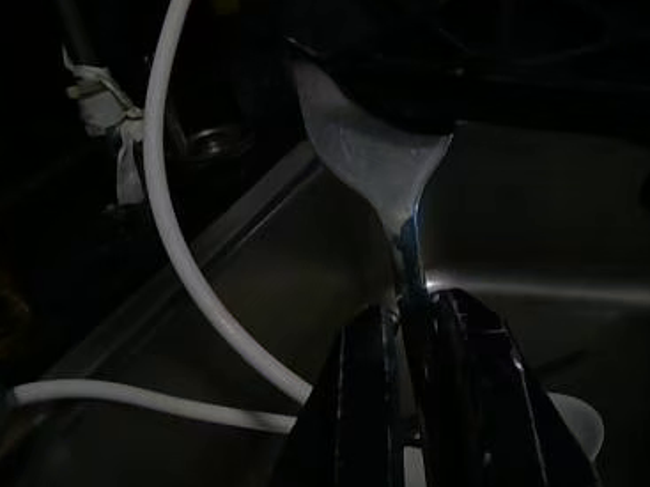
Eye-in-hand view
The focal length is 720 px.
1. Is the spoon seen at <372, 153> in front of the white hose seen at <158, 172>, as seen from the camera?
yes
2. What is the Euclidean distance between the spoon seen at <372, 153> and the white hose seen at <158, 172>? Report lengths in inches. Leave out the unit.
12.3
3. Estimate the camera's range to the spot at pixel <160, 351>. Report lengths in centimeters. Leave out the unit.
45.3
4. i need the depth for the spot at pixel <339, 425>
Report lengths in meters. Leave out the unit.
0.079
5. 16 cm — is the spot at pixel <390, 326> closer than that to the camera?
yes
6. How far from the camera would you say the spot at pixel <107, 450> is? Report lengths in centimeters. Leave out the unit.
40.3
